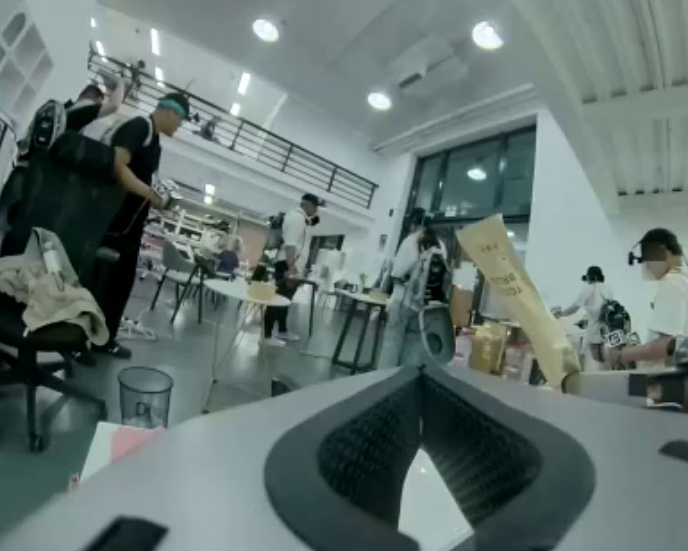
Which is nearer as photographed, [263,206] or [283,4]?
[283,4]

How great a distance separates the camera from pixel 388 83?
5219 mm

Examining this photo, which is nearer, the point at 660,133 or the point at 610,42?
the point at 610,42

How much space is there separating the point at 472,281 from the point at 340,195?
13.947 ft

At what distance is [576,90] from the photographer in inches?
47.80

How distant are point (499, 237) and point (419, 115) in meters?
7.065

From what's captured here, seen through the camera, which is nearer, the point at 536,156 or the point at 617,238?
the point at 617,238

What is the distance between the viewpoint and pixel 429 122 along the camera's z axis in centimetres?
541.9

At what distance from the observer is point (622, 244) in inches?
87.30

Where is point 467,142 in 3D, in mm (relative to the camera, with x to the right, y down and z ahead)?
(2694, -3015, 5150)

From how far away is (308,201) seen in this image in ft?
9.524

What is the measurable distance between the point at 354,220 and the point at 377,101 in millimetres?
3206

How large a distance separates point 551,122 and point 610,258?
2687 mm

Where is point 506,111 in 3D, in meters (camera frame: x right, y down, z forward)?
(3.100, -3.242, 4.035)

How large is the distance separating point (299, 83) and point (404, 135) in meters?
3.058

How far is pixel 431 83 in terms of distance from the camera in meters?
4.552

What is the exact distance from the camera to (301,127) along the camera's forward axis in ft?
21.488

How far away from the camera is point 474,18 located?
9.552 feet

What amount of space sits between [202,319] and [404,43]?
227.55 inches

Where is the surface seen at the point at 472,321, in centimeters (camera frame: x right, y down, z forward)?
(210.4, 82.9, 419.3)

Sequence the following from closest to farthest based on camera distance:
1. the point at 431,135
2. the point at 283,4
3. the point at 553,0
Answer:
1. the point at 553,0
2. the point at 283,4
3. the point at 431,135

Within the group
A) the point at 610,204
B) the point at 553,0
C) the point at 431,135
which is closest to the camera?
the point at 553,0

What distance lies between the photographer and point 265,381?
207.9 cm
